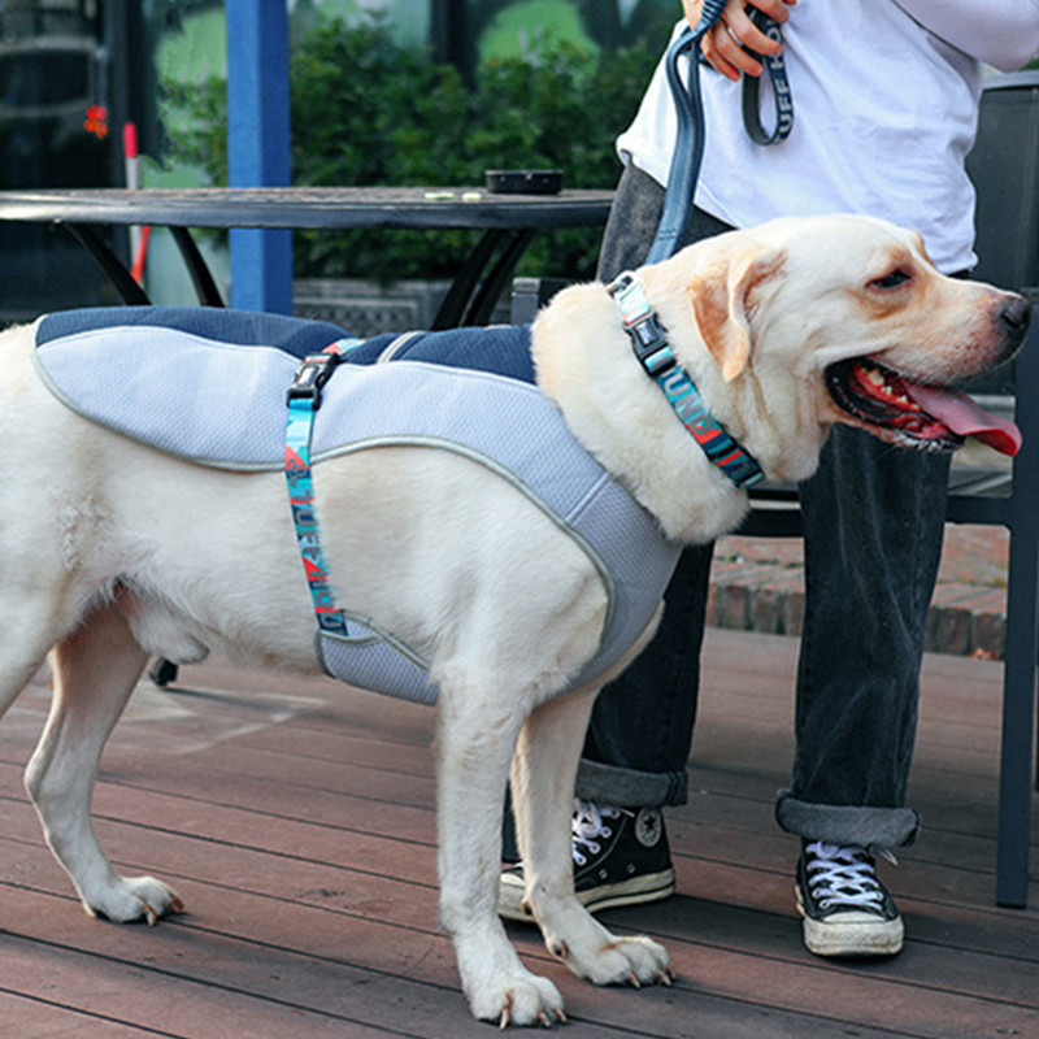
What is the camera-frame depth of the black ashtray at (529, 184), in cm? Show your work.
Opposite edges: (485, 182), (563, 182)
Physical size across the line of sight ≈ 17.1 cm
Apparent size = 563 - 485 = 78 px
Focal length ≈ 1710 px
Distance = focal length × physical size / apparent size = 1710 × 17.1 / 78 = 374.9 cm
